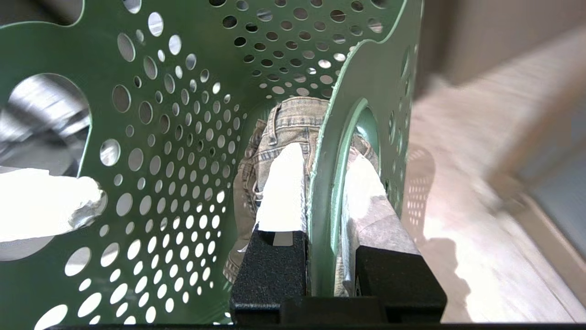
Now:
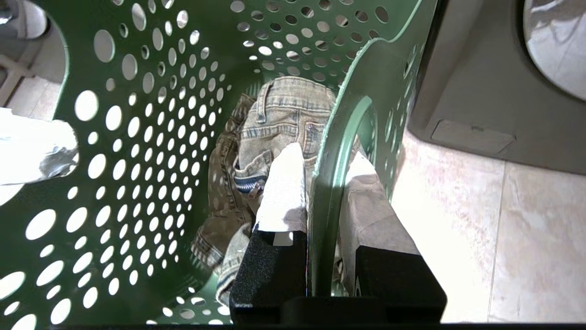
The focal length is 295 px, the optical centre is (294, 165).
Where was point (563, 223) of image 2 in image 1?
out of view
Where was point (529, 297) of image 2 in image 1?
out of view
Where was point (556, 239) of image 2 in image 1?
out of view
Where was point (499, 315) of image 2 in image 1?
out of view
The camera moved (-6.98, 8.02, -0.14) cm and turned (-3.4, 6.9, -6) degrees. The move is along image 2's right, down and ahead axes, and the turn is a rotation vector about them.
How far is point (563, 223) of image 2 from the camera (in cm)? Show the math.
Match in image 1: out of view, so can't triangulate
Estimated depth: about 70.1 cm
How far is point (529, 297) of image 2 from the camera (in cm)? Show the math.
Match in image 1: out of view, so can't triangulate
Estimated depth: about 66.8 cm
